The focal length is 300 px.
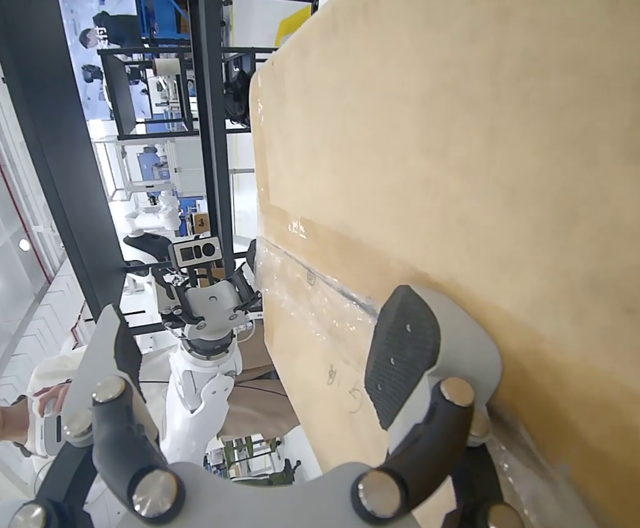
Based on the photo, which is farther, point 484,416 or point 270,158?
point 270,158

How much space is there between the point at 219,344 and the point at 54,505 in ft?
1.038

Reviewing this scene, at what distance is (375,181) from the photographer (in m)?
0.131

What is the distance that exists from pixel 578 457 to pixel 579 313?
0.037 metres

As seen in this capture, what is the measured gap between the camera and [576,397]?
0.250 feet

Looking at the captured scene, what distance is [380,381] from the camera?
9.1 cm

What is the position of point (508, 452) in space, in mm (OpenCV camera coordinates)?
(57, 57, 91)

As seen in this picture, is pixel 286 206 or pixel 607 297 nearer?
pixel 607 297

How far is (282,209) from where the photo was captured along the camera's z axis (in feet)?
0.739

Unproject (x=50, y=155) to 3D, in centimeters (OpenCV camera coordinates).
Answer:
(-50.5, -20.4, 49.7)

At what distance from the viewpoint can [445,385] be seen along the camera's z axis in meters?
0.074

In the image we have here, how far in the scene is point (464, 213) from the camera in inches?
3.87

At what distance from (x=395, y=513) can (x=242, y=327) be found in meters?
0.367

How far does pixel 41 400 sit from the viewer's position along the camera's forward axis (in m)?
0.688

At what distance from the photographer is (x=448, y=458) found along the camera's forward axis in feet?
0.211

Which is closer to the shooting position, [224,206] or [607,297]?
[607,297]

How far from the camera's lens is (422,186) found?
11.1 cm

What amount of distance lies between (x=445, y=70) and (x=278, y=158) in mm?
140

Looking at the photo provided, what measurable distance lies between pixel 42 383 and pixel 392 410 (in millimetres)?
1132

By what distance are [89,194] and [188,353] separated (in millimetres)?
561

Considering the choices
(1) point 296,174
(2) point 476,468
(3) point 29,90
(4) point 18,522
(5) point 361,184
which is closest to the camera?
(4) point 18,522

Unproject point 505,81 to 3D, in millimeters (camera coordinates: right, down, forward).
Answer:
(47, -46, 80)

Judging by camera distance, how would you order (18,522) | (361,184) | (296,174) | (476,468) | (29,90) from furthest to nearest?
(29,90)
(296,174)
(361,184)
(476,468)
(18,522)
